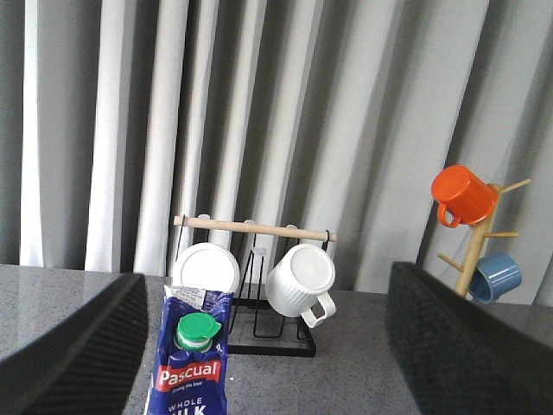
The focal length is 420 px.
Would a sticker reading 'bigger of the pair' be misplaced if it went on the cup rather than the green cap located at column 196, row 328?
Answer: no
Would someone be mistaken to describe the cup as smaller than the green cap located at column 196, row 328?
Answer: yes
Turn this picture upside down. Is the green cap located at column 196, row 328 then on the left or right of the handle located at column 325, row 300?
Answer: right
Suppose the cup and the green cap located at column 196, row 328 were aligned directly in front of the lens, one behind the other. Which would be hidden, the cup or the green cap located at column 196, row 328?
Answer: the cup
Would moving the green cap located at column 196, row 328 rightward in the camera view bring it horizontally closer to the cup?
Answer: yes
